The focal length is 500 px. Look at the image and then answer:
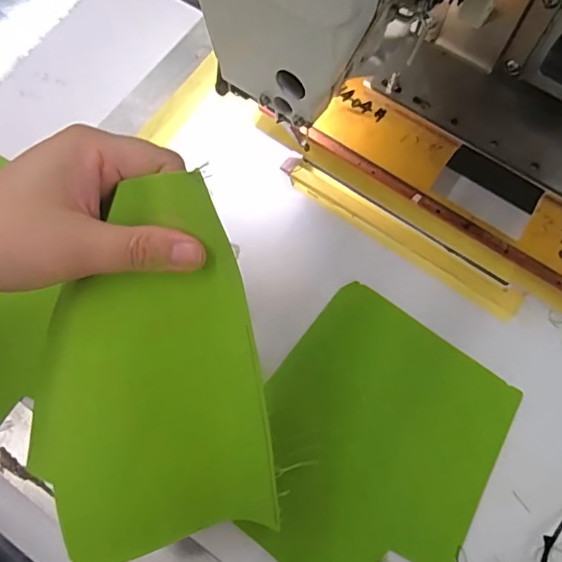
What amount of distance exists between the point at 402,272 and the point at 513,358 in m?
0.09

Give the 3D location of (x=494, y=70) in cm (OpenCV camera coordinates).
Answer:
(14.8, -14.5, 36.2)

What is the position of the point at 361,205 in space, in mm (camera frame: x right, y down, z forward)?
(58, -53, 368)

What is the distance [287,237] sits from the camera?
0.36 m

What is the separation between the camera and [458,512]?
0.955 ft

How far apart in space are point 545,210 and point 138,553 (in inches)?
12.55

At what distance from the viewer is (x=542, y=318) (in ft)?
1.11

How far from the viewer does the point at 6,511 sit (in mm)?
295

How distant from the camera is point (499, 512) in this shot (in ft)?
0.99

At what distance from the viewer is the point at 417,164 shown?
353mm

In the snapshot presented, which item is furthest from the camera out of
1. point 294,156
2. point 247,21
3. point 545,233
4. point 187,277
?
point 294,156

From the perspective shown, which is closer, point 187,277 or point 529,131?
point 187,277

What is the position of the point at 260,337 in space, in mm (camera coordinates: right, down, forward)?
(-14, 38, 331)

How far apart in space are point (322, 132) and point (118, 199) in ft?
0.61

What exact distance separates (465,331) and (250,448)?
17.8 cm

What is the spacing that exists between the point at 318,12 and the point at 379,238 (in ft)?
0.57

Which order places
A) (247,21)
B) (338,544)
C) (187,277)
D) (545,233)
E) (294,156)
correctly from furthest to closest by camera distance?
(294,156) → (545,233) → (338,544) → (247,21) → (187,277)

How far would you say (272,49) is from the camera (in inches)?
10.26

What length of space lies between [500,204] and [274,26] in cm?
21.8

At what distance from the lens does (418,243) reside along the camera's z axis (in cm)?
35.8

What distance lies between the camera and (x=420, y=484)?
0.30 m

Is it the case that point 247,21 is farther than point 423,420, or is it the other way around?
point 423,420

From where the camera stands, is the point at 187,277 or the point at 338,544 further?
the point at 338,544
